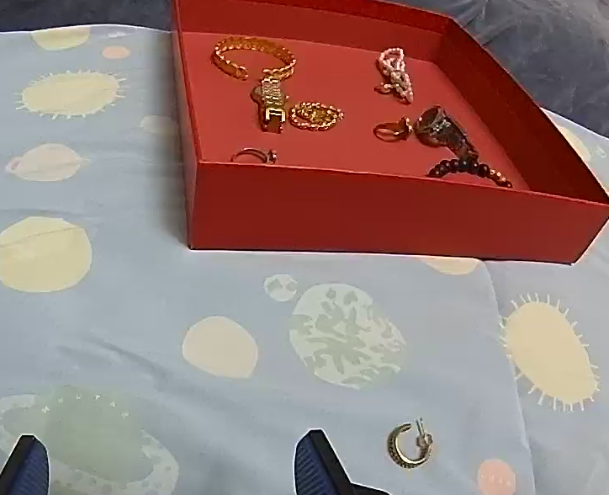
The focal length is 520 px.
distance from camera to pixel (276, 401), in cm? 18.8 centimeters.
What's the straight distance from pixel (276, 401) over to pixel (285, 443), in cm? 1.7 centimeters.
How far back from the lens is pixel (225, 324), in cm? 20.6 centimeters.
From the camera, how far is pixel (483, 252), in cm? 27.3 centimeters.
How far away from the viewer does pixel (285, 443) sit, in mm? 178 millimeters.
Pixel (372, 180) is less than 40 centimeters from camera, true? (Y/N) Y.
